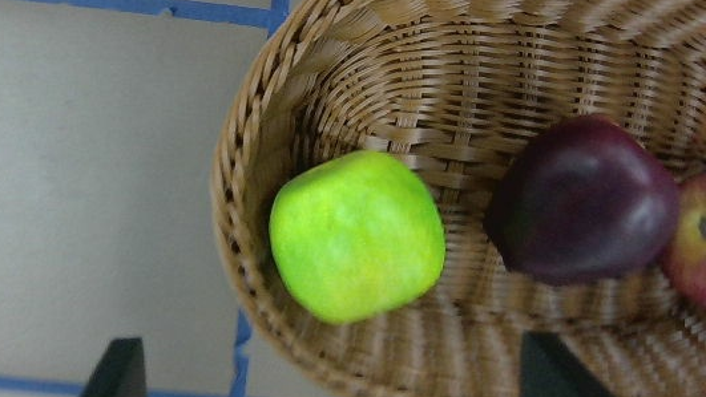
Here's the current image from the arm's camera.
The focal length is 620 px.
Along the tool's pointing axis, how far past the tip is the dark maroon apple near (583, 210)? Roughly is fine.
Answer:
~0.13 m
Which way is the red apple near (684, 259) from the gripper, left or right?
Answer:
right
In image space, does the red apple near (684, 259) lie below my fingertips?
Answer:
no
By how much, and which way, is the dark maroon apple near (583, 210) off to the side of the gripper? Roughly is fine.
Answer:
right by 0.13 m
